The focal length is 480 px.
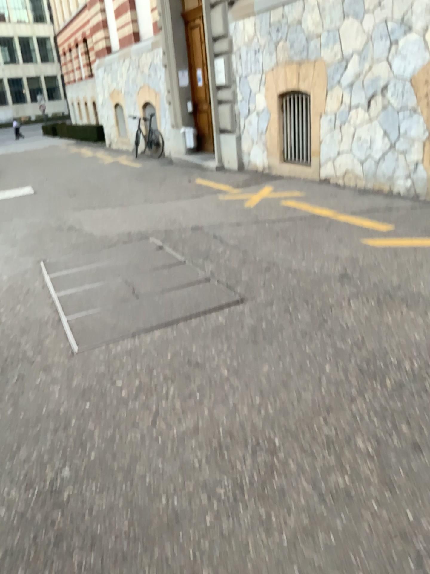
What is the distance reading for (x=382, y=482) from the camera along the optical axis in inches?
65.2

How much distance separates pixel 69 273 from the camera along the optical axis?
166 inches

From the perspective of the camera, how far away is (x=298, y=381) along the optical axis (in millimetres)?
2287

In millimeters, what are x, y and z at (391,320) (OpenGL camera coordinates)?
(1004, -225, -2705)

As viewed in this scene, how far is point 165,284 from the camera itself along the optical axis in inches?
146

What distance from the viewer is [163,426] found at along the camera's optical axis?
2.11 metres

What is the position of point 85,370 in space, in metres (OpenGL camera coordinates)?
(-0.72, -0.49, -2.66)

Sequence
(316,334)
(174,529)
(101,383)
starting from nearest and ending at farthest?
(174,529)
(101,383)
(316,334)

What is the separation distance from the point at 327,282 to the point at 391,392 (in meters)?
1.32

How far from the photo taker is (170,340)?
9.32ft

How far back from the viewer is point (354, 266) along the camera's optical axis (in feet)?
11.6

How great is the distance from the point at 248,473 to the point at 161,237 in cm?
343

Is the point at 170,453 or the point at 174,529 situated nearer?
the point at 174,529

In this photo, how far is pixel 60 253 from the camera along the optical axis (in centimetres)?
484

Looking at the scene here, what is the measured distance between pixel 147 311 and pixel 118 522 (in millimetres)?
1736

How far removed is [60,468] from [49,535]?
33cm

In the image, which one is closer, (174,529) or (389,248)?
(174,529)

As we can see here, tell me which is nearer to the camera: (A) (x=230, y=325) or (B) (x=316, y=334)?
(B) (x=316, y=334)

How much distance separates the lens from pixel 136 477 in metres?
1.84

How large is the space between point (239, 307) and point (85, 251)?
2.27 meters

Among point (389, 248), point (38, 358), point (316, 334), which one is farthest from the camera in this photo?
point (389, 248)

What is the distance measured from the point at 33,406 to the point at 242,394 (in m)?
1.05

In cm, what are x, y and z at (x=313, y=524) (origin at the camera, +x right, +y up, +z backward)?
(32, -78, -154)
